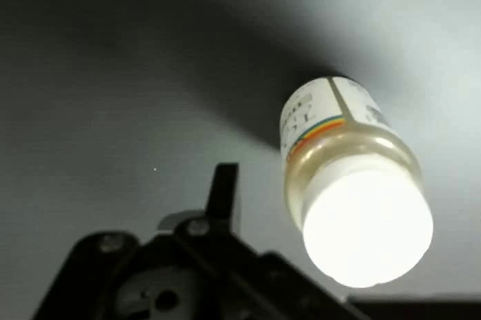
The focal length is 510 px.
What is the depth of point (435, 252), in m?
0.289
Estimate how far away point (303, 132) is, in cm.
19.2
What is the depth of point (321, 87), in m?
0.232
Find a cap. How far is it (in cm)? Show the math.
Position in the image: (367, 230)
Edges: (346, 156), (383, 282)
Span in pixels = sqrt((383 - 346)^2 + (282 - 156)^2) = 131 px
Physical span ≈ 4.3 cm
Distance = focal length * physical span / span in pixels = 510 * 4.3 / 131 = 16.7 cm
